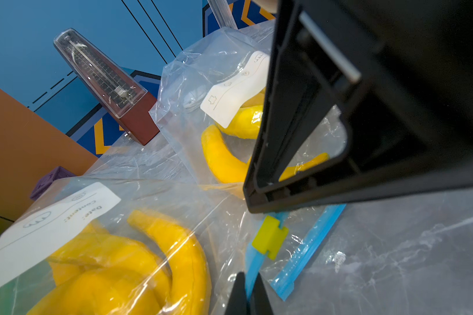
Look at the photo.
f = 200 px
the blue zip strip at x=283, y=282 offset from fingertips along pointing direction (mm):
34
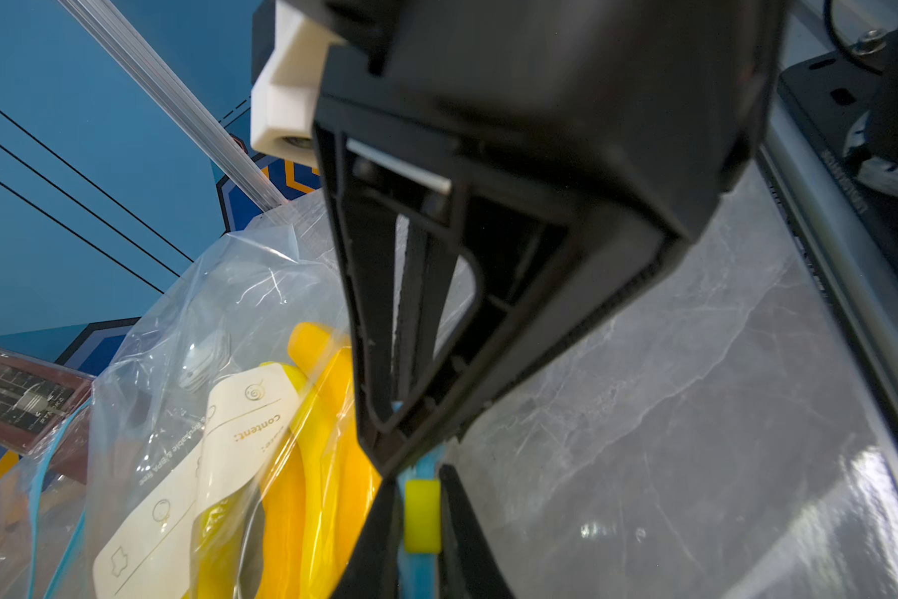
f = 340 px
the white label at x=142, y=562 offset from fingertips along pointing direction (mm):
22
